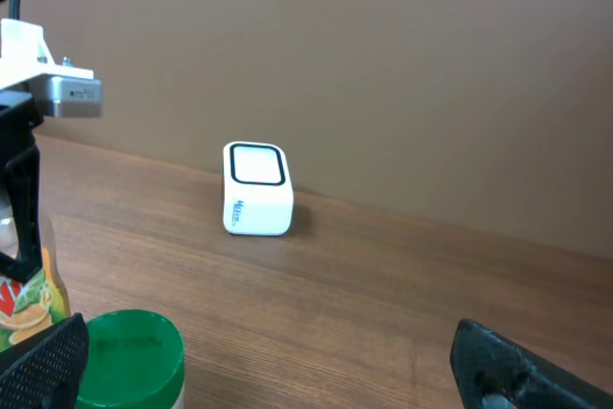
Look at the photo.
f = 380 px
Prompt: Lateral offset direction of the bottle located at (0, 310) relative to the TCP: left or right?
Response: Left

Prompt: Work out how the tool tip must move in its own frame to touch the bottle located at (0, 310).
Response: 0.156 m to the left, 0.077 m down and 0.097 m forward

